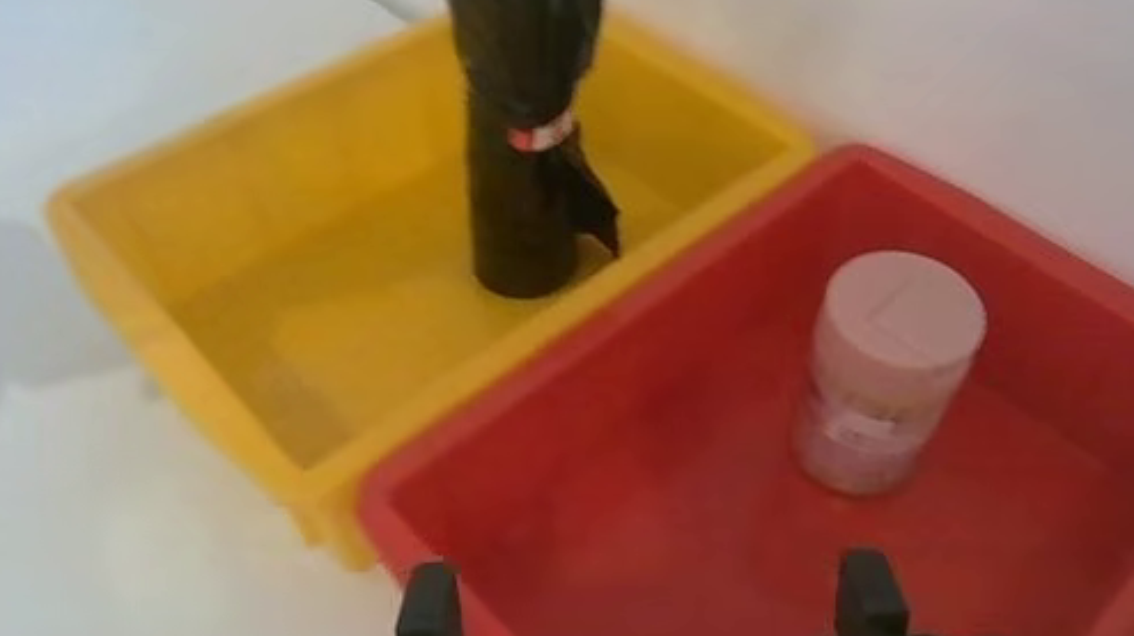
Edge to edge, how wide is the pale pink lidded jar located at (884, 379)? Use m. 0.05 m
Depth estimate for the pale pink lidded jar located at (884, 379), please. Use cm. 28 cm
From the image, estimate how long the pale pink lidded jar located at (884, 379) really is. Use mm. 88 mm
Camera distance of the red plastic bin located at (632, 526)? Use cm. 32 cm
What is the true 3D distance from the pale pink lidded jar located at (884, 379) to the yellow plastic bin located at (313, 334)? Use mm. 232 mm
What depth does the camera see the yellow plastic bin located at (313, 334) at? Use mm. 376 mm
